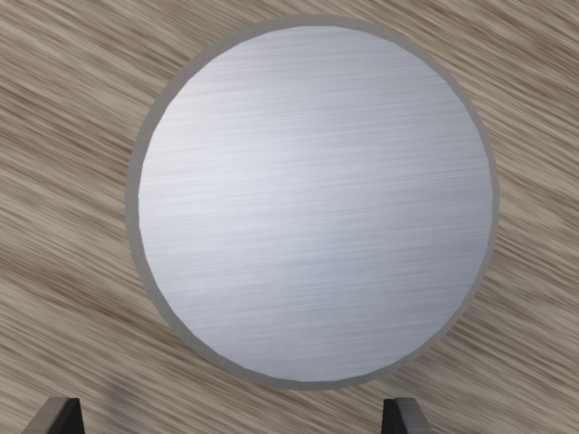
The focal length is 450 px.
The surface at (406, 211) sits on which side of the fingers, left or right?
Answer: right
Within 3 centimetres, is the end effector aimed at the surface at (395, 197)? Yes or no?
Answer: no
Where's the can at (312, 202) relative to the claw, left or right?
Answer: right
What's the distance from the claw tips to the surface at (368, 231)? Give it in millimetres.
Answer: 57
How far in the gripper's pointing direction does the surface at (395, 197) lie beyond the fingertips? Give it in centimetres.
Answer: 0.8
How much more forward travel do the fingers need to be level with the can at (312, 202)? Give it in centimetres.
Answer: 0.6
